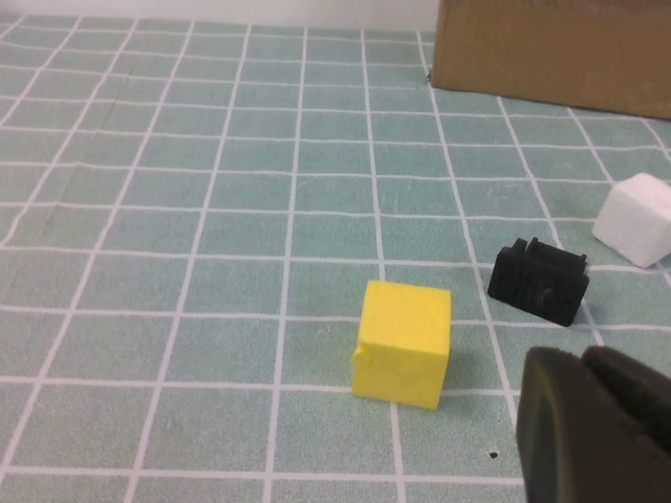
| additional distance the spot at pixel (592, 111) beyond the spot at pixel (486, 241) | 115 millimeters |
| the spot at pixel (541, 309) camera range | 299 millimeters |
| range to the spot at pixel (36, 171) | 380 millimeters |
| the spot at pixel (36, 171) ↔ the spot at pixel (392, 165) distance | 214 millimeters |
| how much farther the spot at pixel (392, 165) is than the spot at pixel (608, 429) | 318 millimeters |
